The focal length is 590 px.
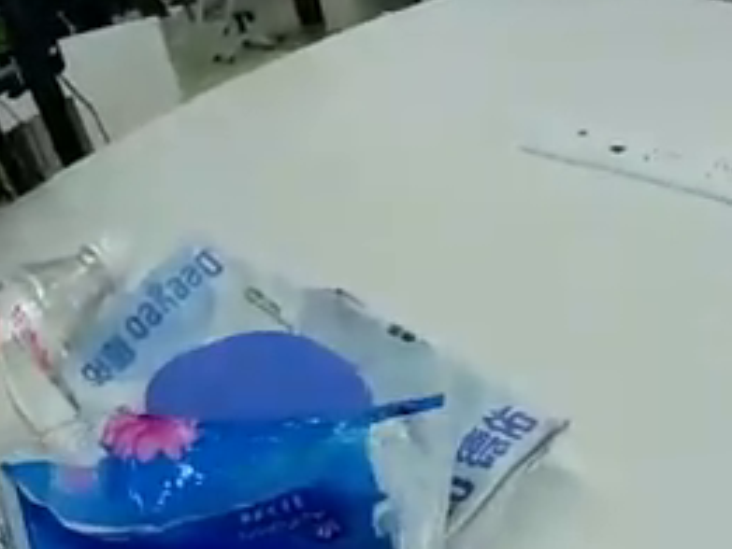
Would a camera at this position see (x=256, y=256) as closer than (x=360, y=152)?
Yes

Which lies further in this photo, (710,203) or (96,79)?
(96,79)

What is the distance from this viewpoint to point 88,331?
0.283 metres

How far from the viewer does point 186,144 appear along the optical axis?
54.5cm

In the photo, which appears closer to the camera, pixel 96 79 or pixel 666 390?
pixel 666 390

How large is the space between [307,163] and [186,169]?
0.404ft

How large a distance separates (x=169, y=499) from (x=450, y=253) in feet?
0.638

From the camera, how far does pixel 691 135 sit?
35.6cm

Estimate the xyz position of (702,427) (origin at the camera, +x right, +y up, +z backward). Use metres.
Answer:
(0.118, -0.053, -0.180)

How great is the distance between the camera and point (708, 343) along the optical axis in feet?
0.691

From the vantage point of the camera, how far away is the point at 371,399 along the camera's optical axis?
0.706 feet

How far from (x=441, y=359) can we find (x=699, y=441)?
0.100m

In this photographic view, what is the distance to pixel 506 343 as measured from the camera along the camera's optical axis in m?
0.238

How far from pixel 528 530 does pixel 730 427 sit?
8.3 centimetres

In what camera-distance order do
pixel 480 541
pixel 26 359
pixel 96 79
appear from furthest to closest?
pixel 96 79 → pixel 26 359 → pixel 480 541

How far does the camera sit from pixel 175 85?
2008mm

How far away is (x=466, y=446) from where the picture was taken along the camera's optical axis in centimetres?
17.4

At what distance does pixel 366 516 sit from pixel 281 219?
10.51 inches

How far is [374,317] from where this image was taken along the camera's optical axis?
9.50 inches

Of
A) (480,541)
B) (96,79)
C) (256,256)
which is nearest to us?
(480,541)

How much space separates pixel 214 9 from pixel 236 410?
194.29 inches

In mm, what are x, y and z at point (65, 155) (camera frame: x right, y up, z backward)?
(-395, 160, -700)

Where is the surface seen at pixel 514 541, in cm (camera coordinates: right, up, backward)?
(4.5, -8.3, -16.6)
